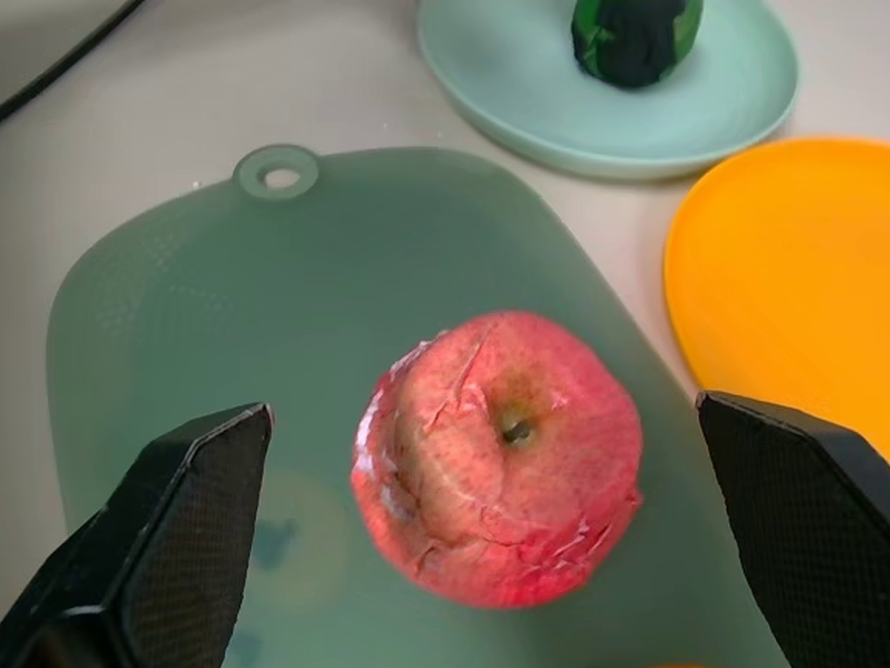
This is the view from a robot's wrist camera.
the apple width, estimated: 77mm
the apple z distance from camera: 149mm
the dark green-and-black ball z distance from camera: 296mm
